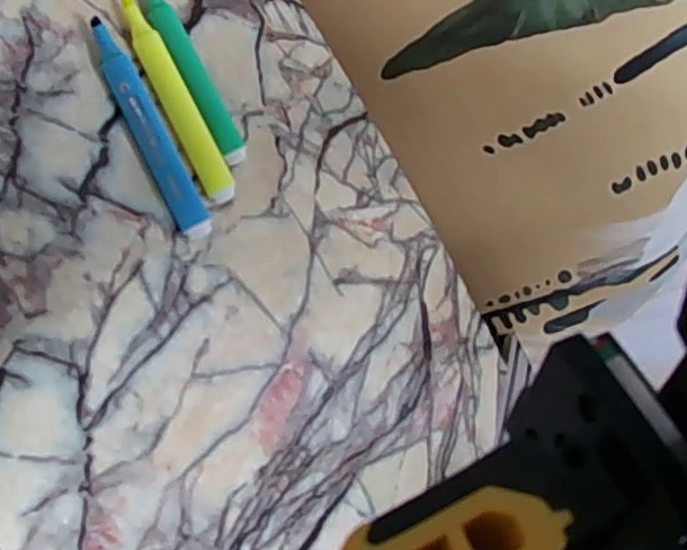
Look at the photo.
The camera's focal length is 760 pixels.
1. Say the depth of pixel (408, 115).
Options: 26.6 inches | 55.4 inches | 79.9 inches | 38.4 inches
26.6 inches
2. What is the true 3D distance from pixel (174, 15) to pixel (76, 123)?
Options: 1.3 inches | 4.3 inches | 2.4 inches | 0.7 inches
4.3 inches
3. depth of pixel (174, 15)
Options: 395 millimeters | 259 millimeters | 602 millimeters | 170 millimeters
395 millimeters
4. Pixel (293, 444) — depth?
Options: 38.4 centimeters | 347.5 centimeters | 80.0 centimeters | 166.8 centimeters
38.4 centimeters
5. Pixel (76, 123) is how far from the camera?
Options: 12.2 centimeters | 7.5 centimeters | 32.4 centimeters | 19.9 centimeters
32.4 centimeters
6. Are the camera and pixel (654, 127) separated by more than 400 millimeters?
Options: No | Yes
Yes
